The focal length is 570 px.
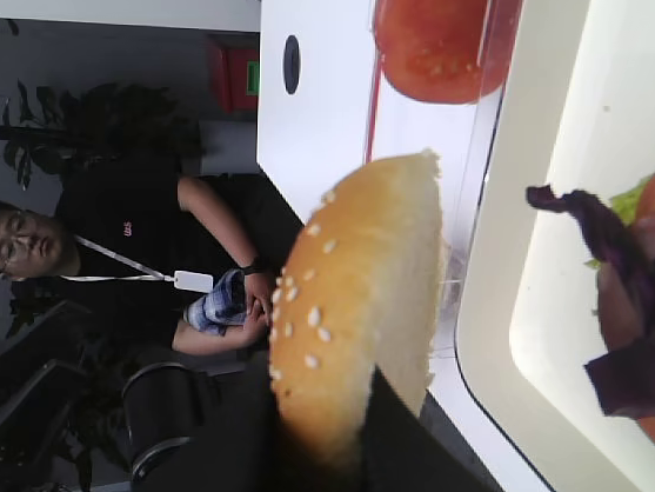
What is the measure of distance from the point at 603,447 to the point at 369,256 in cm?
18.5

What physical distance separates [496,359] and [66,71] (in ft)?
11.315

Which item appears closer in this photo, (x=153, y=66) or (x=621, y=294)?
(x=621, y=294)

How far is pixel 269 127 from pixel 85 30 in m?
2.947

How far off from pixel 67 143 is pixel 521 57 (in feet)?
11.186

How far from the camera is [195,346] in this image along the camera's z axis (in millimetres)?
1632

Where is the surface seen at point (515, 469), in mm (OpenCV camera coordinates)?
(91, 108, 284)

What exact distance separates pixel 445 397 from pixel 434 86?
0.603 ft

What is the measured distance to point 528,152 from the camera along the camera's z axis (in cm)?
24.1

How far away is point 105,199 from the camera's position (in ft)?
5.101

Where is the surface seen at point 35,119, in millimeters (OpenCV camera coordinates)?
(-1653, -717, 3236)

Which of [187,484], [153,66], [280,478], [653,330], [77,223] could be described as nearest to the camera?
[187,484]

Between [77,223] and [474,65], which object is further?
[77,223]

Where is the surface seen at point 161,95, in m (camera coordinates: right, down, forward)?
(-0.951, -0.860, 3.274)

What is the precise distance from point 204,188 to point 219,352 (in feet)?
1.499

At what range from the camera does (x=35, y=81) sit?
3187 millimetres

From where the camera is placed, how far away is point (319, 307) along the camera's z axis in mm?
89

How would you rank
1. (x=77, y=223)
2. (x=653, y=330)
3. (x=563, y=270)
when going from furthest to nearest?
(x=77, y=223) → (x=563, y=270) → (x=653, y=330)

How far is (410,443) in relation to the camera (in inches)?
3.29

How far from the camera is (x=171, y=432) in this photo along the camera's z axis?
40.2 centimetres

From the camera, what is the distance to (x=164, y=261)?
1598 millimetres

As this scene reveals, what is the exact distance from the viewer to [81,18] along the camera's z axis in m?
1.314

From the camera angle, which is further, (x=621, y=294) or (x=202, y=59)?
(x=202, y=59)
